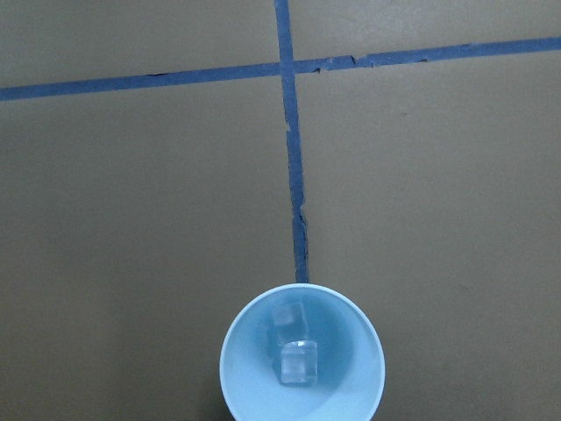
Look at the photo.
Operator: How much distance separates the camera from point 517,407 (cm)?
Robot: 25.9 centimeters
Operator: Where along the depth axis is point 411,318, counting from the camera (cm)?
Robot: 26.9 centimeters
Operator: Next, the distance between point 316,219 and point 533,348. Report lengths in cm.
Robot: 16.4 centimeters
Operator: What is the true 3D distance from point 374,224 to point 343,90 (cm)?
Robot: 9.8 centimeters
